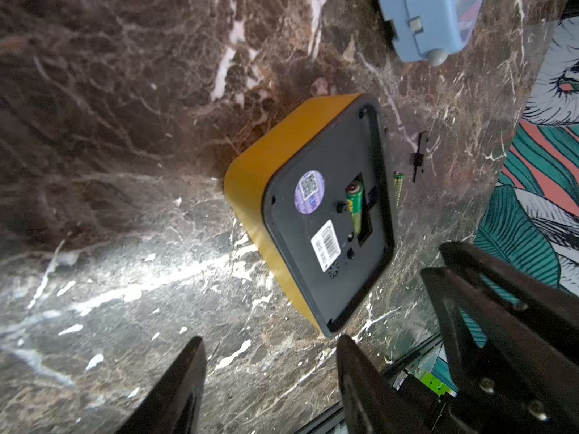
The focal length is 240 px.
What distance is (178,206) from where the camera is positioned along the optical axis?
125 mm

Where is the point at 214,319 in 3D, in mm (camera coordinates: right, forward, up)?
(-52, 164, -66)

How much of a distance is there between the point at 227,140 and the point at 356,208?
0.095 meters

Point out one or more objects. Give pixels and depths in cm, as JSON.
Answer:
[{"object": "yellow alarm clock", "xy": [277, 150], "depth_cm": 12.6}]

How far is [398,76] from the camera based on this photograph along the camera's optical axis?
0.224 m

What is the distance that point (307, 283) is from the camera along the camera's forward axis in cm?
15.7

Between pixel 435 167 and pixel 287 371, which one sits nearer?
pixel 287 371

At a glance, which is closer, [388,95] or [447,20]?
[447,20]

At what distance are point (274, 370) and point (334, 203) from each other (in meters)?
0.167

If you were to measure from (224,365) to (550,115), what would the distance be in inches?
32.34

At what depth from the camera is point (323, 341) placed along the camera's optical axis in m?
0.277

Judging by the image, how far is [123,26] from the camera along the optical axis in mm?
90

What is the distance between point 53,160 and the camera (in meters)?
0.087

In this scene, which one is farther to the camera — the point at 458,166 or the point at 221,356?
the point at 458,166

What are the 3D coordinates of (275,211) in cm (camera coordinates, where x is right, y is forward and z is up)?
(-0.8, 12.2, 0.3)

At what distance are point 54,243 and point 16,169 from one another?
3.0 cm

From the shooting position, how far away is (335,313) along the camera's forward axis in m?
0.197

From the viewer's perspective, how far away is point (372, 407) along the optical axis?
0.223ft
